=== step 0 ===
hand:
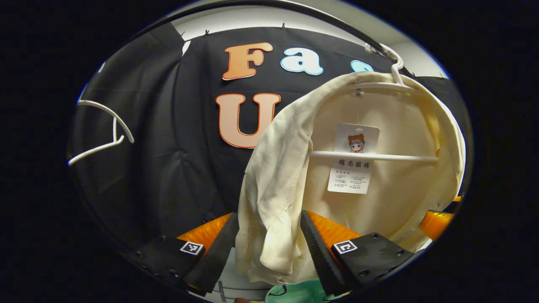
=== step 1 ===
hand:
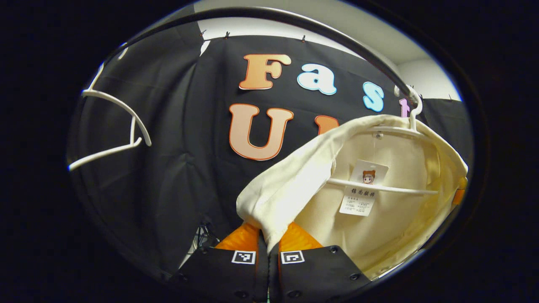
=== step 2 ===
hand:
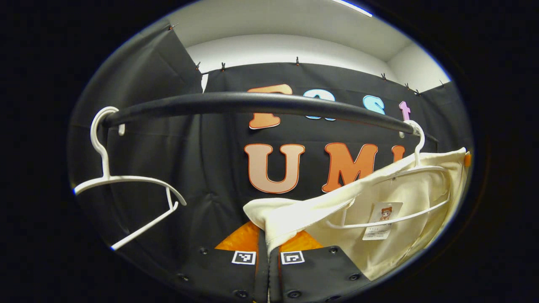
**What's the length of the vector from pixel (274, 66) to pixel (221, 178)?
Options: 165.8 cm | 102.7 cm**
102.7 cm

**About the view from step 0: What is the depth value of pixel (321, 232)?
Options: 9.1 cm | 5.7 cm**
9.1 cm

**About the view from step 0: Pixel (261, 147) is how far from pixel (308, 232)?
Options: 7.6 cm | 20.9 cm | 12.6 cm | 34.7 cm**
12.6 cm

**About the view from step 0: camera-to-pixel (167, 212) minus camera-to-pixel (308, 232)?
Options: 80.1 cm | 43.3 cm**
43.3 cm

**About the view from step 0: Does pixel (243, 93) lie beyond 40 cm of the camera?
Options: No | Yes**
Yes

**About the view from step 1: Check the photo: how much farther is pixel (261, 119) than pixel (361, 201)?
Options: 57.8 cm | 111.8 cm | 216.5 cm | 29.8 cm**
57.8 cm

